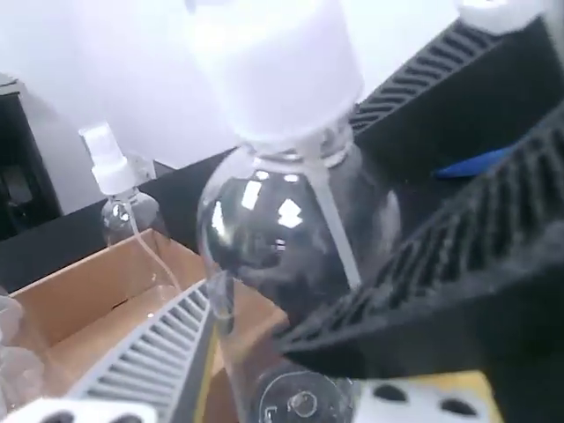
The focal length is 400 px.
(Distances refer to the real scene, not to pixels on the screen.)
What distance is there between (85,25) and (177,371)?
147.4 cm

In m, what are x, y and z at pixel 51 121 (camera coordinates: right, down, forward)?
(-0.803, -0.312, 1.467)

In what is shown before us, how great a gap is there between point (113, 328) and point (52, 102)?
1.403 m

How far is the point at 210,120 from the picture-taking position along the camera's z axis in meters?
1.020

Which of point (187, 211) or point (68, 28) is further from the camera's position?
point (68, 28)

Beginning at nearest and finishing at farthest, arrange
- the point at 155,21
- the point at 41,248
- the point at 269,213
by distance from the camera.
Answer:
the point at 269,213
the point at 41,248
the point at 155,21

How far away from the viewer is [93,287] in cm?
29.4

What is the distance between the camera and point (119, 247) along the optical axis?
0.285 m

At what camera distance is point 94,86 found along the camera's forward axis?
4.817 feet

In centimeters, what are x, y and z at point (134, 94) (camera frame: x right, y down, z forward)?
(-43.3, -35.3, 126.8)

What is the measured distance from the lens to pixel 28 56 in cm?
135.6

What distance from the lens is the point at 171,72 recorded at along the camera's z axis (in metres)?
1.061

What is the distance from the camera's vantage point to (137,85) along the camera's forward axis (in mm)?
1229

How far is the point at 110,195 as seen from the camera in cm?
26.3

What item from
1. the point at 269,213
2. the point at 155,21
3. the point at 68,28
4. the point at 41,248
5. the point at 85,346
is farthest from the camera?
the point at 68,28

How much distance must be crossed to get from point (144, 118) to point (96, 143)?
112.4 centimetres

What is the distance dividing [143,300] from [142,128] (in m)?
1.139

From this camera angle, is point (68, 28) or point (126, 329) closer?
point (126, 329)

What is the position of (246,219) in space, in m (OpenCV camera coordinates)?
(-0.006, 0.003, 0.091)

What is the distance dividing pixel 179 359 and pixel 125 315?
23.3 cm

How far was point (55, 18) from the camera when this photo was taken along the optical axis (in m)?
1.310

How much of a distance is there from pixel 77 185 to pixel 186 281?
146.6 cm

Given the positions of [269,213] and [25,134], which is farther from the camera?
[25,134]
